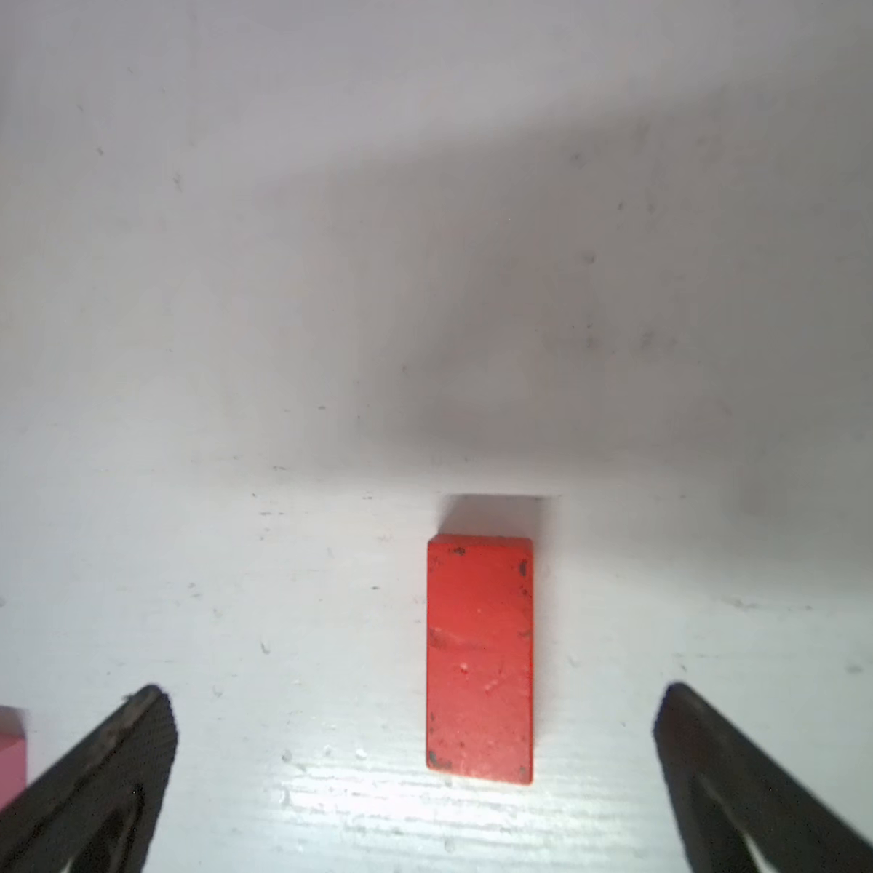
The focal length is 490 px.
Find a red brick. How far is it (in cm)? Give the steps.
Pixel: (478, 657)
Edges: (426, 659), (533, 659)
Span in the image = 533 - 426 = 107 px
Actual span: about 2.9 cm
Distance = focal length * actual span / span in the image = 490 * 2.9 / 107 = 13.3 cm
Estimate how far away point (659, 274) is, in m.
0.142
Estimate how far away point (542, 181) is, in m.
0.150
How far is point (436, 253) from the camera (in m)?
0.158
